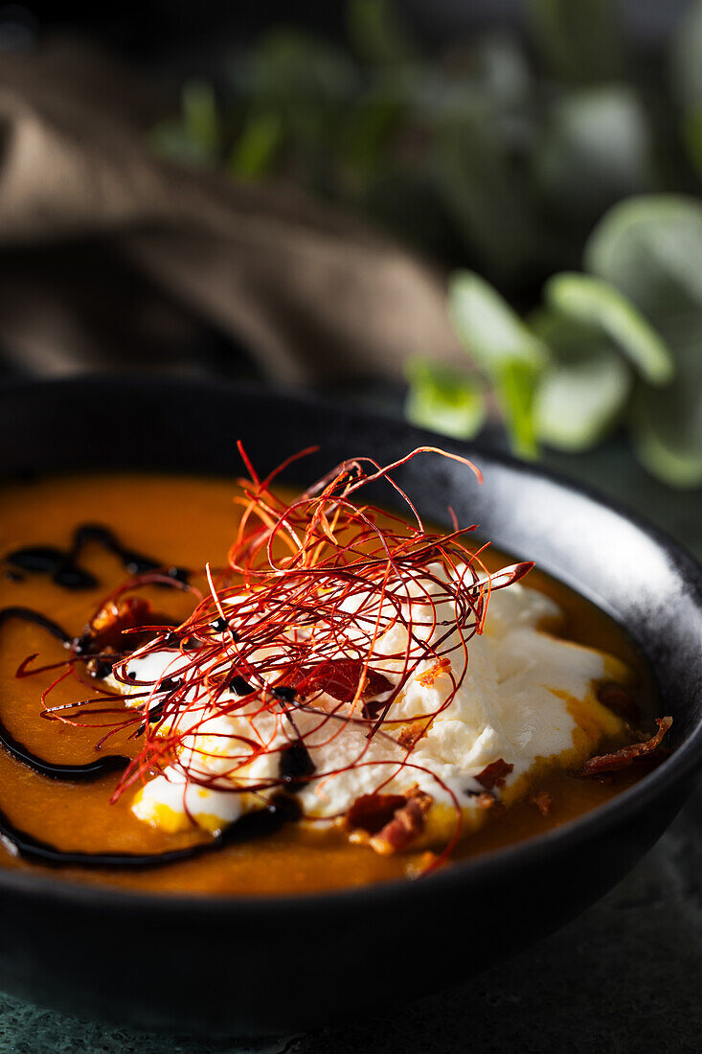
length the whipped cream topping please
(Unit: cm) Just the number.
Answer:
8.8
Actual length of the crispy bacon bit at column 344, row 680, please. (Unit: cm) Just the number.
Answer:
1.7
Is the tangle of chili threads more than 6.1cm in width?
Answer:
Yes.
